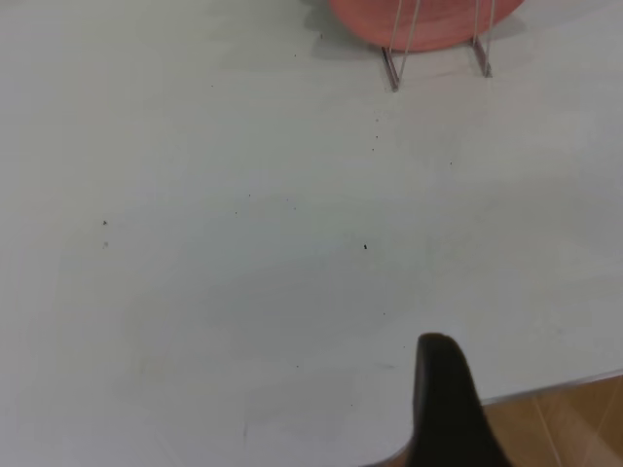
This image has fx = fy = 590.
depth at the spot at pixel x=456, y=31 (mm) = 541
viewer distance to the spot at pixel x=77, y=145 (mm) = 525
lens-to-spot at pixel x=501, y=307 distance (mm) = 439
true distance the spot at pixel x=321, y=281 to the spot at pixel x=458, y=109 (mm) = 199
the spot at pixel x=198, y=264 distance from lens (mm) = 468
